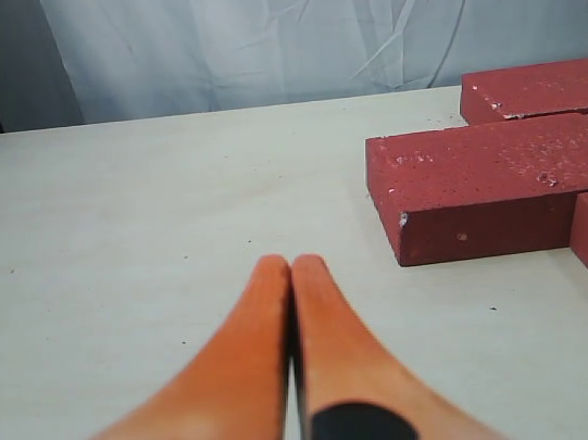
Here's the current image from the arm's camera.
how far is the laid brick seen at (479, 190) off the gripper centerline, left or right? Measure in centimetres. -> Right by 14 cm
If we only count the gripper's forward direction, how far is the laid brick seen at (479, 190) from the fingertips? Measure in centimetres. -> Around 26 cm
